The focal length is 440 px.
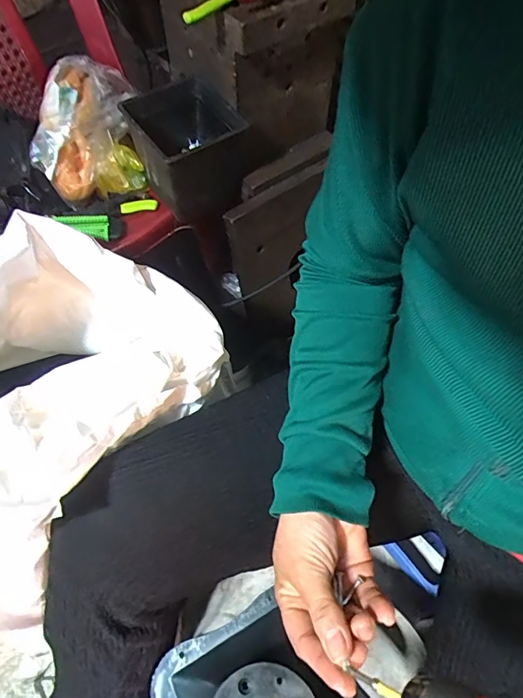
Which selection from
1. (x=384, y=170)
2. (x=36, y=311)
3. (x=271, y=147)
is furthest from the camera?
(x=271, y=147)

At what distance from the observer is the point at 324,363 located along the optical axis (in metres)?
0.372

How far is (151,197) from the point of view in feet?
2.222

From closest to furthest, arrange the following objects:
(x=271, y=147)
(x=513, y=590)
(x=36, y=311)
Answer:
(x=513, y=590) → (x=36, y=311) → (x=271, y=147)

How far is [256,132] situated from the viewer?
25.51 inches

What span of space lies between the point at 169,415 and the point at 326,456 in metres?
0.189

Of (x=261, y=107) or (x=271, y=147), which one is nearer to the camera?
(x=261, y=107)

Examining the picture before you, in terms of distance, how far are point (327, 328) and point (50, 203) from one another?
0.482 metres

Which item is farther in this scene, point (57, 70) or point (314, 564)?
point (57, 70)

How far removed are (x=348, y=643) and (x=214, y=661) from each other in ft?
0.756

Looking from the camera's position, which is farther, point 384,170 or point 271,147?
point 271,147

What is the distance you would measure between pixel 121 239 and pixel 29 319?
0.190 metres

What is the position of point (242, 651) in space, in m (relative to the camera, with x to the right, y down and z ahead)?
(-0.019, 0.300, 0.438)

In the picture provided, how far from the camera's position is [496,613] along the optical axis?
38.0 centimetres

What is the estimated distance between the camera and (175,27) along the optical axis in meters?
0.658

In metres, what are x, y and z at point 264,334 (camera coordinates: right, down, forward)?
(0.005, -0.027, 0.837)

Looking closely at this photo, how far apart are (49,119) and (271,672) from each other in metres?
0.705

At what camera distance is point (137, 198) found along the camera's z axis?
66.9 cm

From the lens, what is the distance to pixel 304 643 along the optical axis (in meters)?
0.291

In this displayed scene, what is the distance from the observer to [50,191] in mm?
633

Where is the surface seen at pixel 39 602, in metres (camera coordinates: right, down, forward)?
(-0.229, 0.261, 0.455)

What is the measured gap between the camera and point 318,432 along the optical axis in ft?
1.143

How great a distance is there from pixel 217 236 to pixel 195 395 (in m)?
0.394
